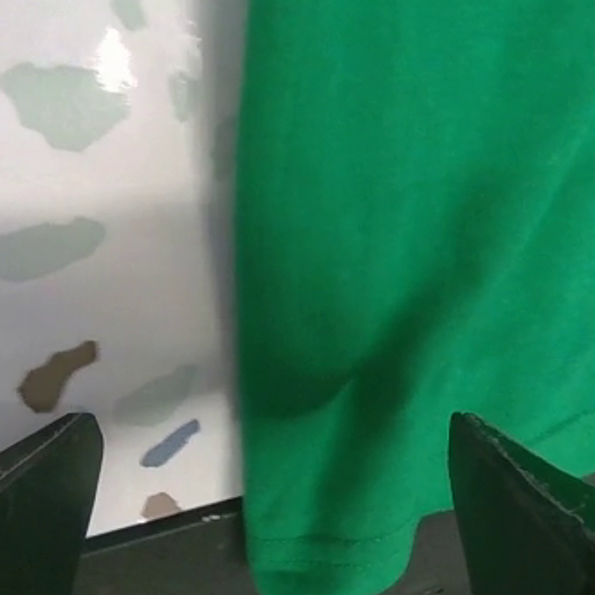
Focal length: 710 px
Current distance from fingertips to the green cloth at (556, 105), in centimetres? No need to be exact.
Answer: ~9 centimetres
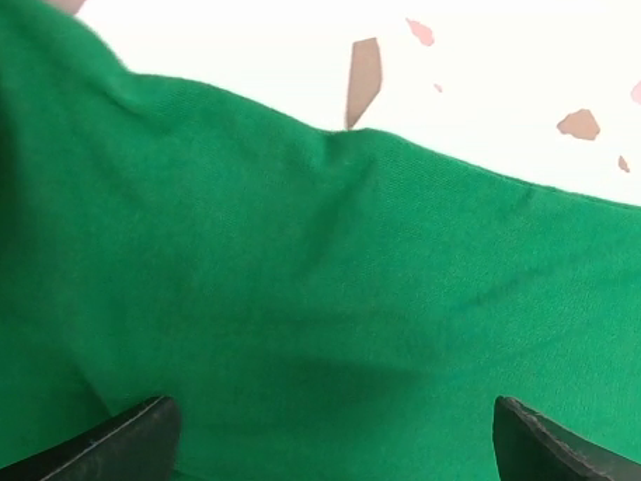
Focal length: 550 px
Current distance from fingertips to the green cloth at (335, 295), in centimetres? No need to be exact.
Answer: ~3 centimetres
